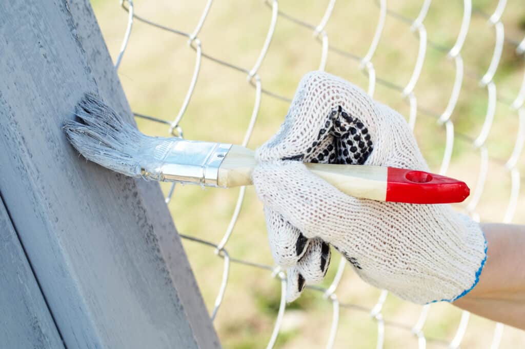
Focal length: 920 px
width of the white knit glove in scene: 12.0 cm
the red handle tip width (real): 1.8 cm
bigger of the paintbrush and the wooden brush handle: The paintbrush
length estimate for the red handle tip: 4.8 cm
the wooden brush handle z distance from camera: 53.7 cm
